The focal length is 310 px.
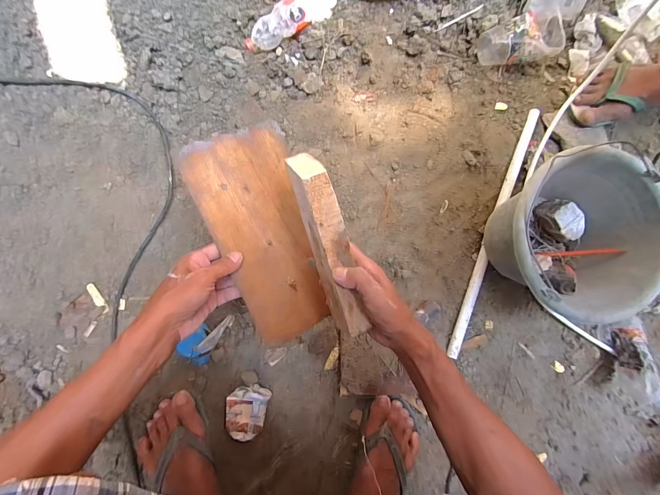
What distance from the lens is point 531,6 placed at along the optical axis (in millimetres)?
619

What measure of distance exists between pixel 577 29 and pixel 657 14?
0.15m

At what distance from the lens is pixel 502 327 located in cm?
60.4

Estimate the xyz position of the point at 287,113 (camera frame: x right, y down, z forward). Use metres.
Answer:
(-0.083, -0.261, 0.605)

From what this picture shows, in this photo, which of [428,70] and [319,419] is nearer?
[319,419]

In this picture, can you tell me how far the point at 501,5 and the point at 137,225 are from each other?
0.85 m

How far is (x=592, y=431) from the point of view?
1.950ft

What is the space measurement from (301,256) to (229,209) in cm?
12.1

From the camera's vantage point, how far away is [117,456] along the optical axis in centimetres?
53.3

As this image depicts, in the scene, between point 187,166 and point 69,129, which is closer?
point 187,166

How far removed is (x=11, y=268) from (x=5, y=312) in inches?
3.03

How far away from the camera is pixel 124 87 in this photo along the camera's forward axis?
550 millimetres

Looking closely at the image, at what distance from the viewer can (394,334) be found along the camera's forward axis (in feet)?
1.20

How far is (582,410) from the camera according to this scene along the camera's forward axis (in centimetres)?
59.4

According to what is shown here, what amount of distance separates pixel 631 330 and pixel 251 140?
74.5 centimetres

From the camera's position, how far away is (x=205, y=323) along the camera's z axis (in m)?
0.57

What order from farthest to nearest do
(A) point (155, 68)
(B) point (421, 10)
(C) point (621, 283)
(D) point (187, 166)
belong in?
(B) point (421, 10) > (A) point (155, 68) > (C) point (621, 283) > (D) point (187, 166)

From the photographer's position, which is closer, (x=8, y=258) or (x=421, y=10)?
(x=8, y=258)

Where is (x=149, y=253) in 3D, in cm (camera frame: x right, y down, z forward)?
(-33.5, 1.2, 57.6)

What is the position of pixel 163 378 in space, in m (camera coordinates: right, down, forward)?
(-0.302, 0.238, 0.561)

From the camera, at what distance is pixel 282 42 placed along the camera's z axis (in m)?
0.58

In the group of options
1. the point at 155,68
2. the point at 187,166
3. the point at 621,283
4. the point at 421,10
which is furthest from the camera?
the point at 421,10

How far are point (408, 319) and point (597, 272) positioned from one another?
0.41 metres
